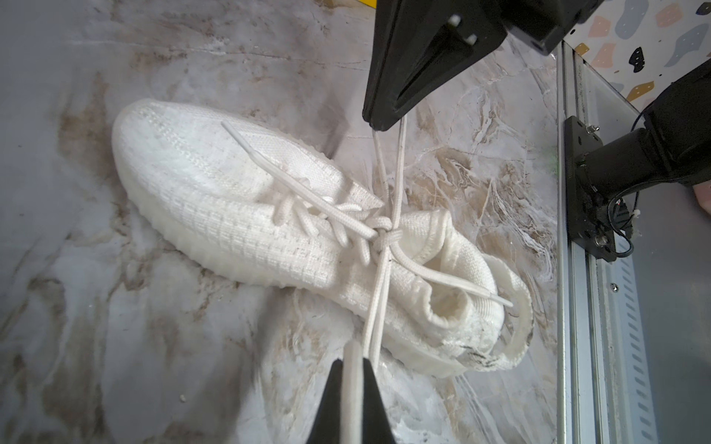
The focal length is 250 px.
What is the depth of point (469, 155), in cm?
26.1
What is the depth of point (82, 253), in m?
0.12
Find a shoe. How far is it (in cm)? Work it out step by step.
Location: (233, 216)
Endpoints: (112, 134), (530, 339)
Span in the image = sqrt((530 - 112)^2 + (339 - 134)^2) = 466 px
Physical span ≈ 22.1 cm
Distance = focal length * physical span / span in the image = 250 * 22.1 / 466 = 11.9 cm
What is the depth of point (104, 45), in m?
0.15
